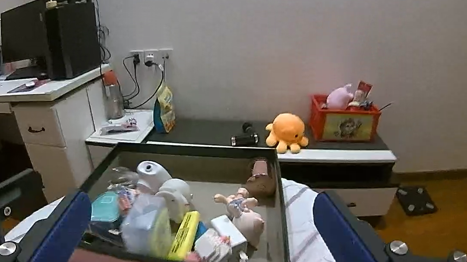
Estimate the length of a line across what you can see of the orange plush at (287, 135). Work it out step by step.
True size ≈ 15.3 cm
Edges: (287, 113), (287, 148)
Size in the image = 148 − 113 = 35 px
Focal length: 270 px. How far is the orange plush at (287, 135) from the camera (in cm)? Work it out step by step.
Distance = focal length × true size / size in the image = 270 × 15.3 / 35 = 118.0 cm
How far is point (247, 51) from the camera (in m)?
1.29
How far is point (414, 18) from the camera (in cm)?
101.2
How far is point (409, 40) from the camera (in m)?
1.06
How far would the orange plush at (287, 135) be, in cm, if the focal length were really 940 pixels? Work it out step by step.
Distance = focal length × true size / size in the image = 940 × 15.3 / 35 = 410.9 cm
